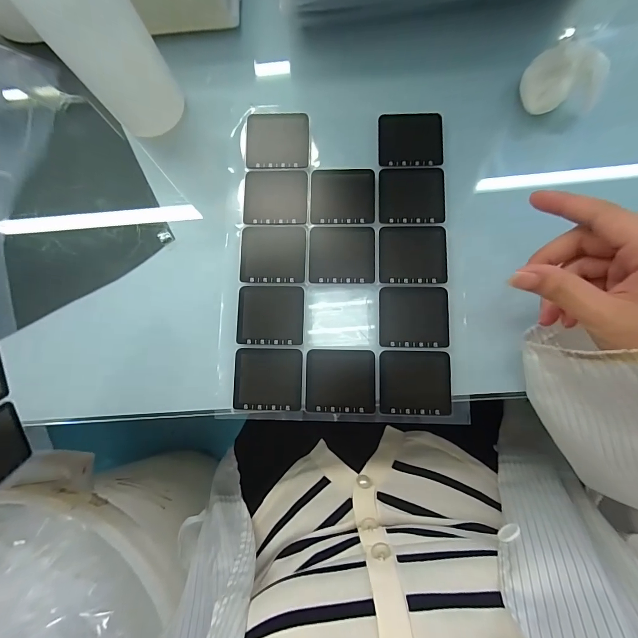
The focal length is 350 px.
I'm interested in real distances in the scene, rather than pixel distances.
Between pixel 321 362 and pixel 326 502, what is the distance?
0.487 ft

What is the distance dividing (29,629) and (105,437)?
0.528 m

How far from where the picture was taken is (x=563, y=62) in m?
0.270

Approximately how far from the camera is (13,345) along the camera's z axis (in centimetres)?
29.2

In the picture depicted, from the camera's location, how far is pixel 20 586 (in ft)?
1.700

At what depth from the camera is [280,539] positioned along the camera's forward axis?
0.339 metres

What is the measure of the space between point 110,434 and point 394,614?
103.9 centimetres

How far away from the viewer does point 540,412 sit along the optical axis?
0.866 ft

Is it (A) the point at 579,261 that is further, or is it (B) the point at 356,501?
(B) the point at 356,501

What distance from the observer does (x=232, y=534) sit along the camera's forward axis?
0.354m

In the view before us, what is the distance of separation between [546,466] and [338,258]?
0.291 m

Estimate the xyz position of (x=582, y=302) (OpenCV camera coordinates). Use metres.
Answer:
(0.152, -0.010, 0.201)

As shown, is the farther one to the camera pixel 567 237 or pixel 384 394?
pixel 384 394

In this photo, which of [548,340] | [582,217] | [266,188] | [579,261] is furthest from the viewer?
[266,188]

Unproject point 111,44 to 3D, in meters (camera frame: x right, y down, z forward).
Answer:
(-0.152, -0.202, 0.256)

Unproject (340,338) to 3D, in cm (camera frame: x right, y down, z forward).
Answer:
(1.8, 1.6, 28.8)

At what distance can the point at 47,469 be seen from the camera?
19.12 inches

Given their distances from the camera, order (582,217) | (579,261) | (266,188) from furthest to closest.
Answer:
(266,188) → (579,261) → (582,217)

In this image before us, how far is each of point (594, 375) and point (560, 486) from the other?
16.2cm

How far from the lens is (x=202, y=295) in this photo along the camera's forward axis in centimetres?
43.9

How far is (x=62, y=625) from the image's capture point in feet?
1.723

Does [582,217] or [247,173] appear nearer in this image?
[582,217]

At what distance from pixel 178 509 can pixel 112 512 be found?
170mm
